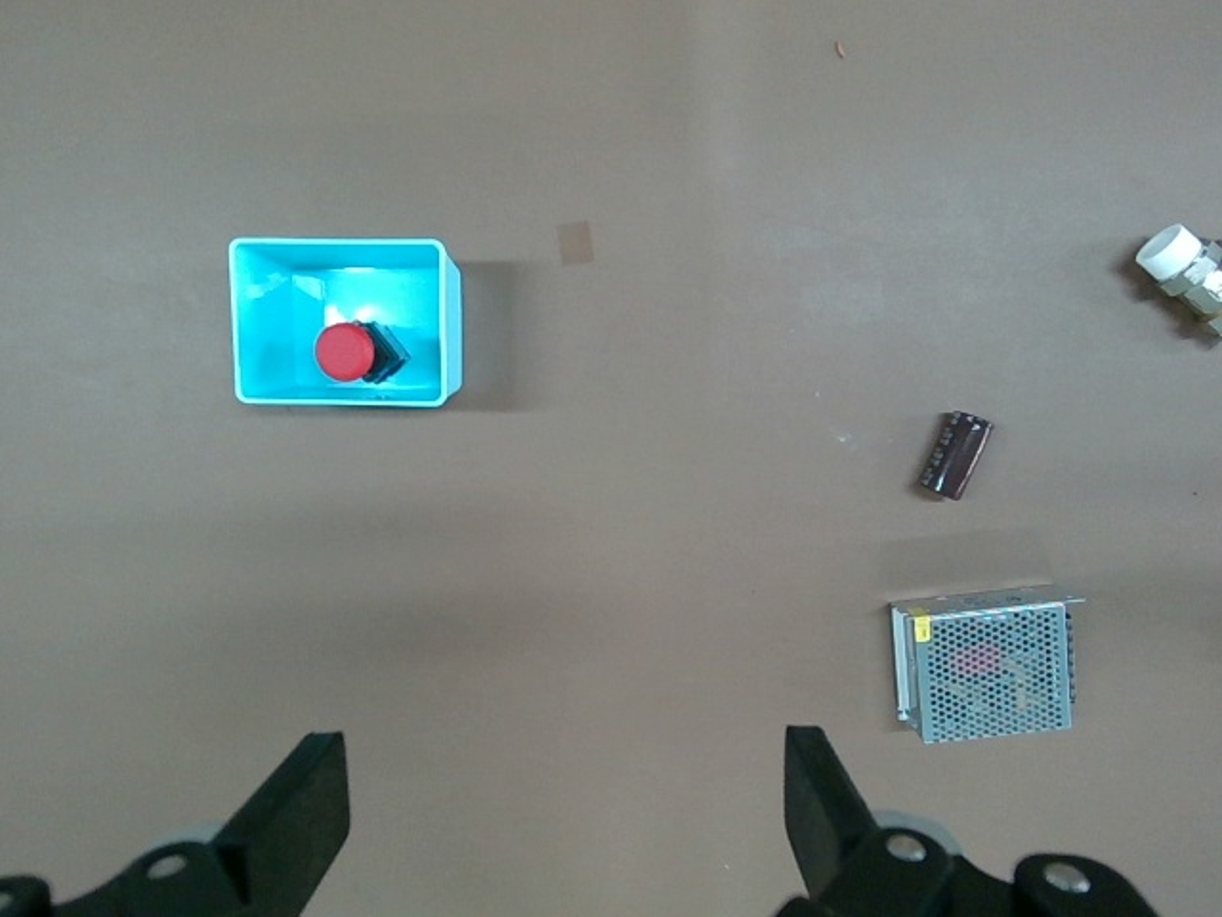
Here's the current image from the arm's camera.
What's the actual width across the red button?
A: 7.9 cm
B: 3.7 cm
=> B
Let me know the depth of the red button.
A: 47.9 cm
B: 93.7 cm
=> A
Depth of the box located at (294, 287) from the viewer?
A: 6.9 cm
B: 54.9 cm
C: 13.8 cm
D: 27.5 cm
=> B
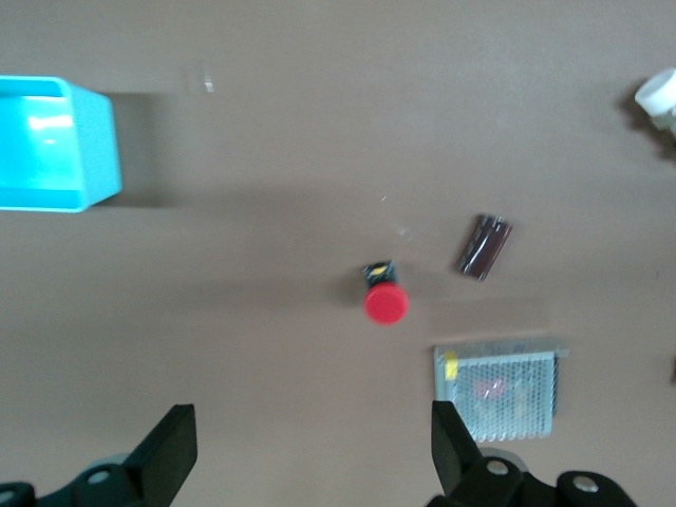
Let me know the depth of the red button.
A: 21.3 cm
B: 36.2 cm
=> B
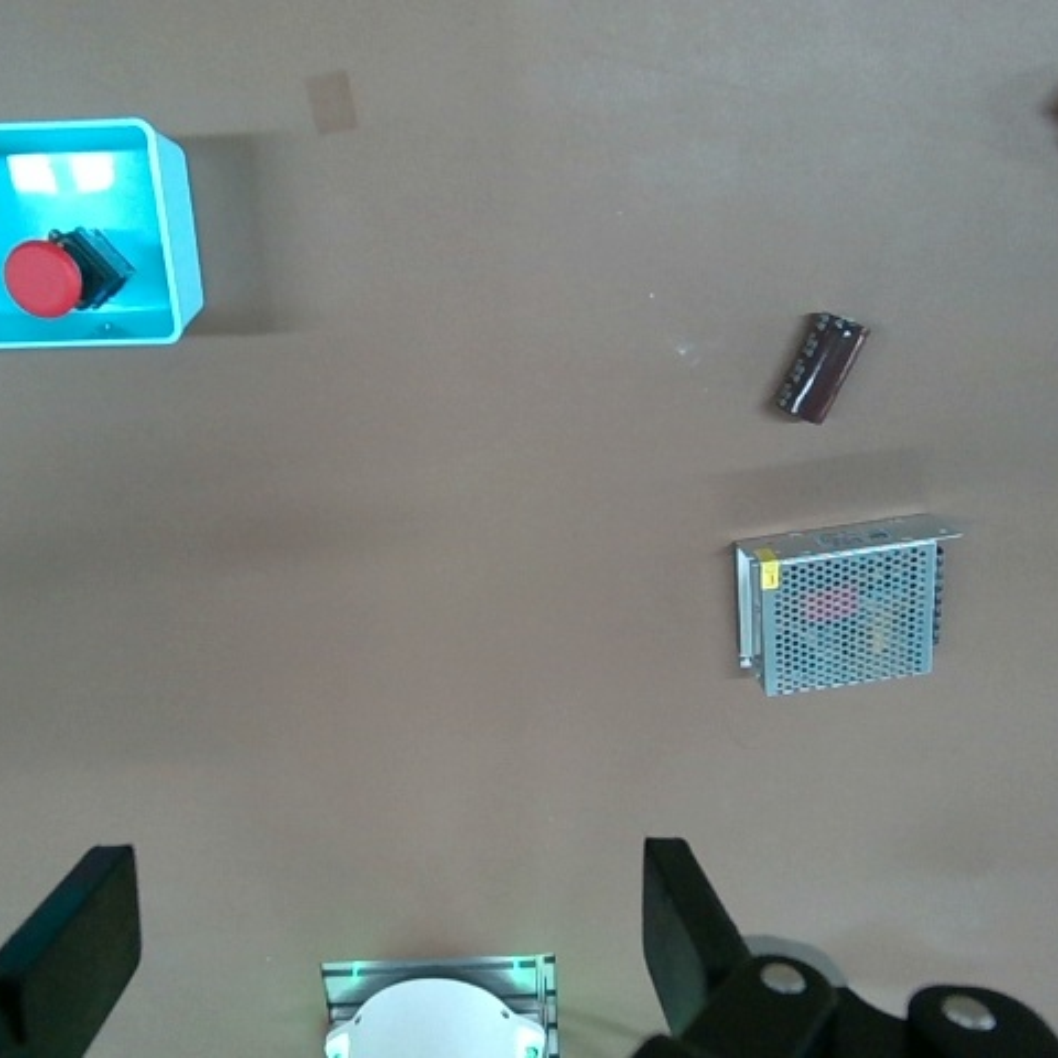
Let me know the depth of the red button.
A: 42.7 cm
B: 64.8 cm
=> A
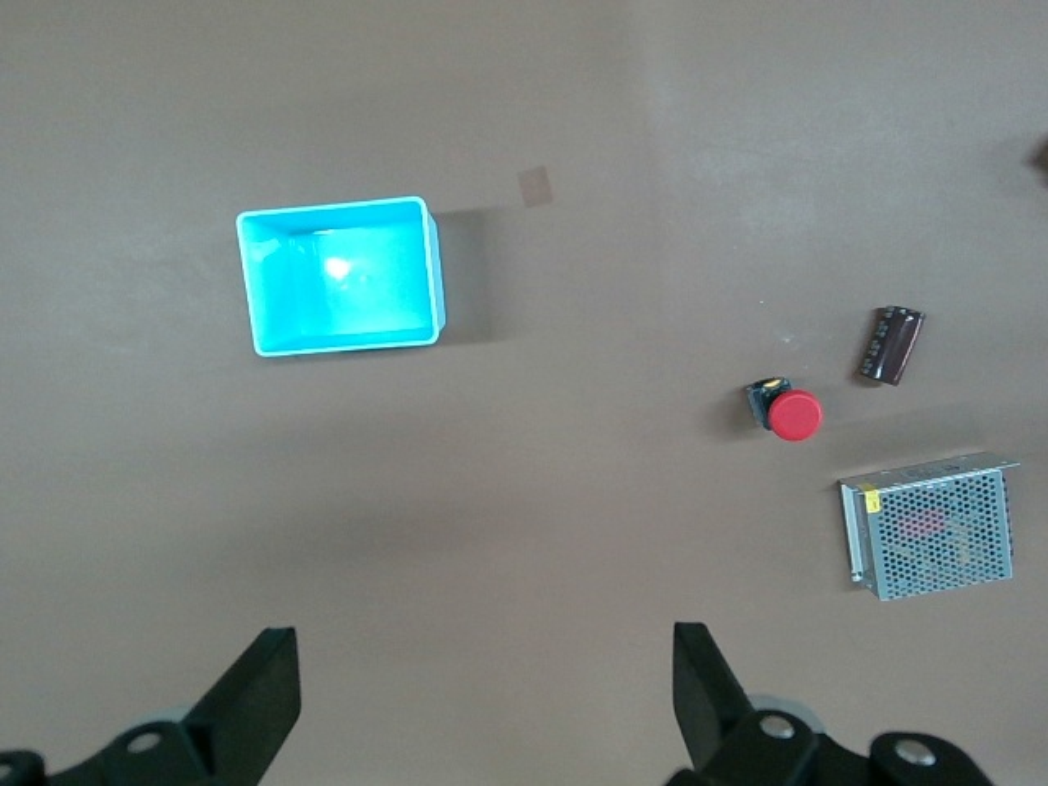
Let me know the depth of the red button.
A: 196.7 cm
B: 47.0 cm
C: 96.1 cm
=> B
